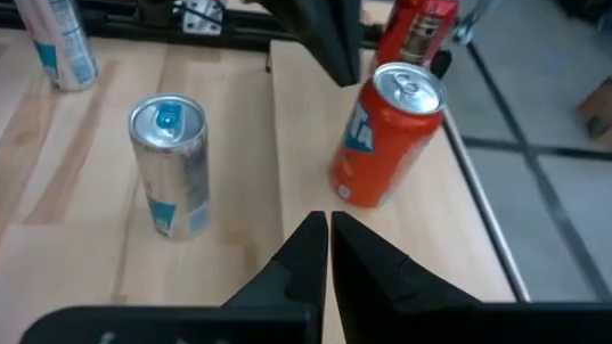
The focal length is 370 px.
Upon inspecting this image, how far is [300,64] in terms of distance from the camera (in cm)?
45.8

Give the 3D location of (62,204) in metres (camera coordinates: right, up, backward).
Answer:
(-0.228, -0.030, -0.339)

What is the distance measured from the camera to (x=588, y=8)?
8.848ft

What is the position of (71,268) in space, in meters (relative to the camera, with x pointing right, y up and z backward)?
(-0.198, -0.081, -0.308)

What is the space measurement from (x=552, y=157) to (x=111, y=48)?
1.968 m

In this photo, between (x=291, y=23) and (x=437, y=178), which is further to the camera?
(x=437, y=178)

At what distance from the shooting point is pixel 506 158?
1.736 m

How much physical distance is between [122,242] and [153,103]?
0.145 metres

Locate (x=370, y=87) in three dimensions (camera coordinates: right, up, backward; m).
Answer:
(0.045, 0.059, -0.257)

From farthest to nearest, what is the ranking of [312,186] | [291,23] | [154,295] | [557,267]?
[557,267]
[312,186]
[154,295]
[291,23]

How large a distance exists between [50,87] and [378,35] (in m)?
0.456

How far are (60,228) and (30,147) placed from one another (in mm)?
106

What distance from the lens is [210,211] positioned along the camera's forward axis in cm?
36.4

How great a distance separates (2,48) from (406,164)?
1.636ft

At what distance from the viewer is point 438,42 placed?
403mm

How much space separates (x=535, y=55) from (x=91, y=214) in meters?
2.760

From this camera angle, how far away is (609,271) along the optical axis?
1456 millimetres

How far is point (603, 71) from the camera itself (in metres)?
2.398

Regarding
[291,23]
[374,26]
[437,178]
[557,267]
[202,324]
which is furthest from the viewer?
[557,267]

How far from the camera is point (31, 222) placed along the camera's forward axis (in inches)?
12.74

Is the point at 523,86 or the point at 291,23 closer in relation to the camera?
the point at 291,23

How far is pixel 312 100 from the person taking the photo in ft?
1.382

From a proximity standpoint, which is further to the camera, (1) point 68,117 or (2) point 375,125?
(1) point 68,117
